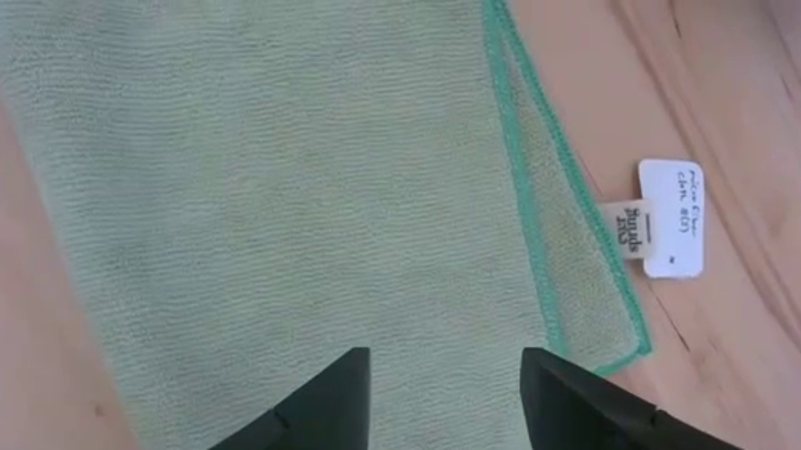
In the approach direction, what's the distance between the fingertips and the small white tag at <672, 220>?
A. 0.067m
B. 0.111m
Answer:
B
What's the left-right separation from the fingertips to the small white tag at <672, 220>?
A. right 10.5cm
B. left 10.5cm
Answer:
A
